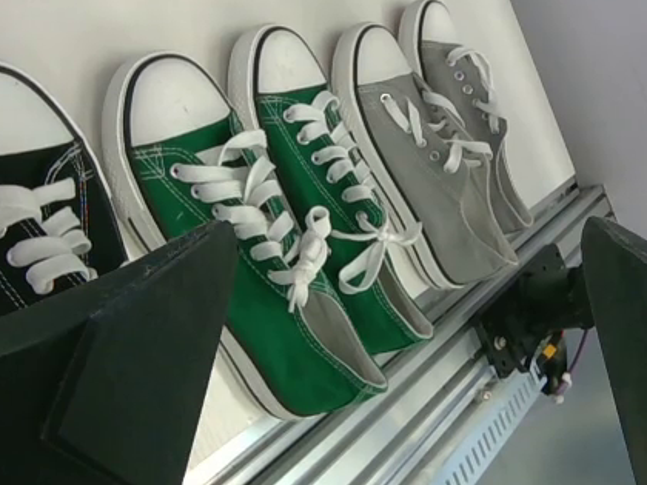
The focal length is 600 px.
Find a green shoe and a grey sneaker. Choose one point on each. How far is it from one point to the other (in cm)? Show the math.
Green shoe: pixel (187, 167), depth ≈ 35.0 cm
Grey sneaker: pixel (430, 171), depth ≈ 51.4 cm
Gap in the image plane ≈ 14.9 cm
Depth gap = 51.4 - 35.0 = 16.4 cm
Distance = sqrt(gap in the image plane^2 + depth gap^2) = sqrt(14.9^2 + 16.4^2) = 22.2 cm
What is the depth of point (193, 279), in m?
0.12
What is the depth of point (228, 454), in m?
0.37
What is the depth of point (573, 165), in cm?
91.4
